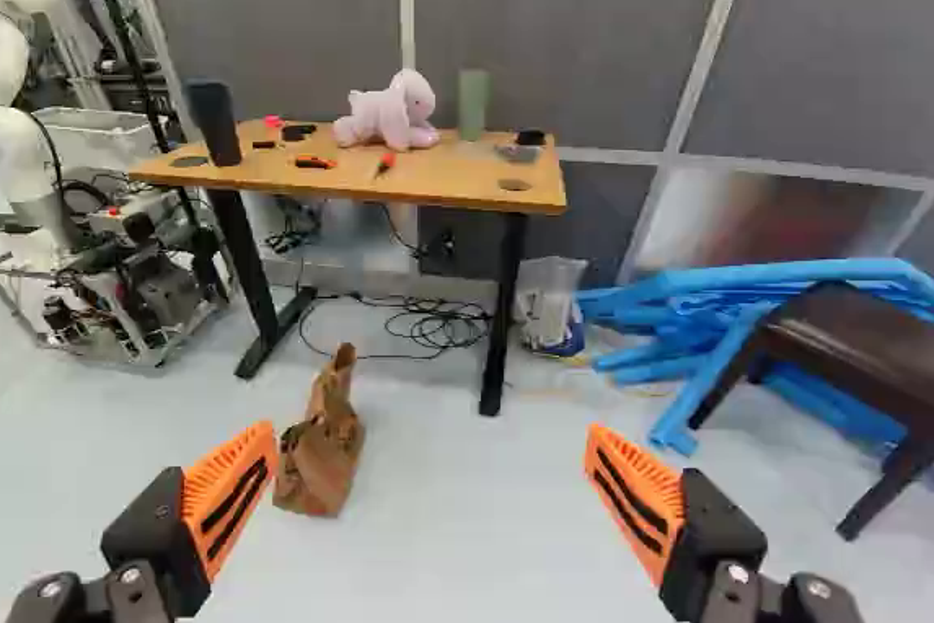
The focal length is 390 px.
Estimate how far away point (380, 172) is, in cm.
95.4
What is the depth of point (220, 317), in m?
1.675
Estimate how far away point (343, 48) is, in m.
1.214
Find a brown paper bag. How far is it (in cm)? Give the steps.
Position in the image: (320, 446)
Edges: (303, 512), (348, 345)
Size in the image = √((348 − 303)² + (512 − 345)²) = 173 px
Real size ≈ 45.0 cm
Depth = focal length × real size ÷ size in the image = 390 × 45.0 ÷ 173 = 101.4 cm
